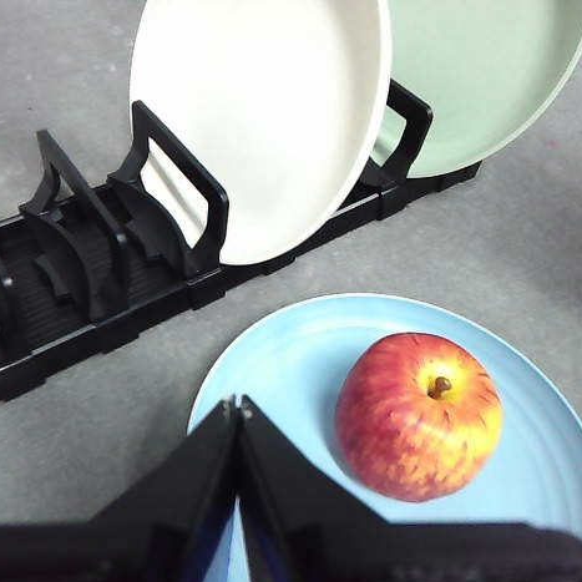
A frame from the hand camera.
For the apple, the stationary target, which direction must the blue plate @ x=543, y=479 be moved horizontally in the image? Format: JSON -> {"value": "left"}
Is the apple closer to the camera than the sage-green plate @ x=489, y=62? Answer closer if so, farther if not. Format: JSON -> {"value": "closer"}
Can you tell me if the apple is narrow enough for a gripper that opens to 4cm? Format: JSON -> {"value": false}
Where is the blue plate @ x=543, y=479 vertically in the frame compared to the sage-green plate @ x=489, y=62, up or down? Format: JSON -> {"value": "down"}
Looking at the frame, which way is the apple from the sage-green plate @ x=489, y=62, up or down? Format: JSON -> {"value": "down"}
